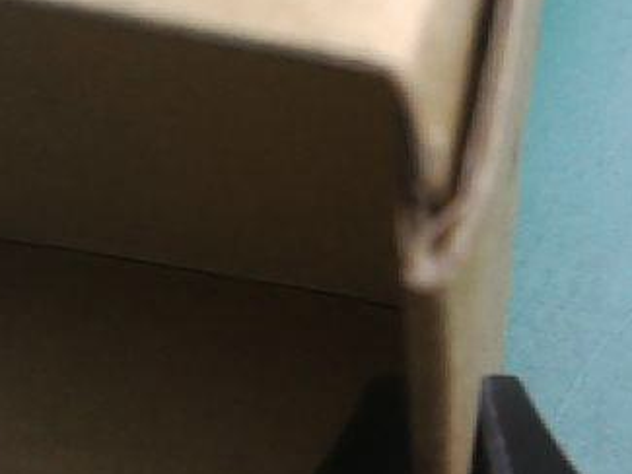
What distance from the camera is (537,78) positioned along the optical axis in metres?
0.311

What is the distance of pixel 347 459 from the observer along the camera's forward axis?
97 millimetres

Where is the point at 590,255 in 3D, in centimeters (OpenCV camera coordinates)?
(8.0, 0.6, 27.4)

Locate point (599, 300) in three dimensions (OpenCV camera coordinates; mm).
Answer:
(80, 18, 266)

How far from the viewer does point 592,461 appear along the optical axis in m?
0.242

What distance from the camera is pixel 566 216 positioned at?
282 millimetres

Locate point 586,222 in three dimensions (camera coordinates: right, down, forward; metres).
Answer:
(0.081, -0.004, 0.280)

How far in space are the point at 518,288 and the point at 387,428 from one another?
0.573ft

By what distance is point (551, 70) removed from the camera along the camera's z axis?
0.313m

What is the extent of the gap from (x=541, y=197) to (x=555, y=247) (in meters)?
0.018

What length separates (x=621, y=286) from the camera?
0.268 metres

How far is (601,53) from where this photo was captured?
31.5 cm

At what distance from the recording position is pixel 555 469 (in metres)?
0.094

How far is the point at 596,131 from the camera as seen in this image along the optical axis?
0.298m
